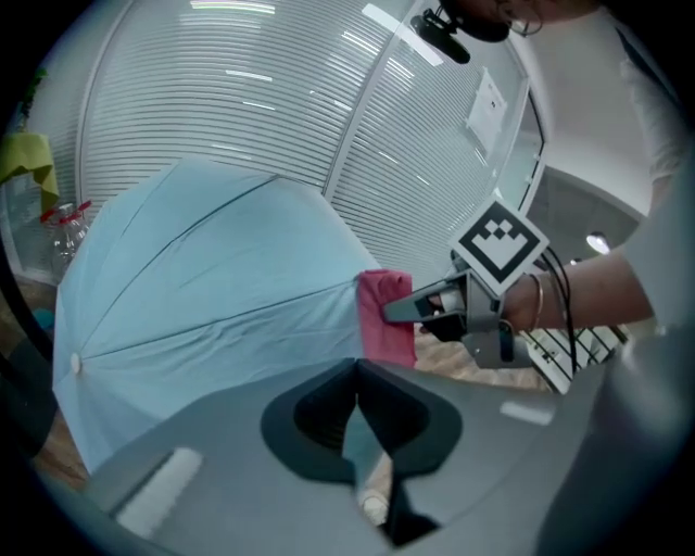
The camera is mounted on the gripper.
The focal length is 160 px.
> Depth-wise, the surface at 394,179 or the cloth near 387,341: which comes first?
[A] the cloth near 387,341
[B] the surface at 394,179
A
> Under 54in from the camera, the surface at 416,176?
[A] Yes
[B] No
A
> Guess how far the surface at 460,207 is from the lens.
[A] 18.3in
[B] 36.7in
B
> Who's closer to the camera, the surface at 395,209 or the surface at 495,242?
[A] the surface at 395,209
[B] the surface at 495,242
B
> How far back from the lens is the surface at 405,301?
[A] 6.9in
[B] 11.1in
A
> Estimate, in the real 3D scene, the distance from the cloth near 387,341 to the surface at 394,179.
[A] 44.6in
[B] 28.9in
B
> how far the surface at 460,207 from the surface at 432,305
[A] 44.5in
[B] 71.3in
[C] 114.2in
A
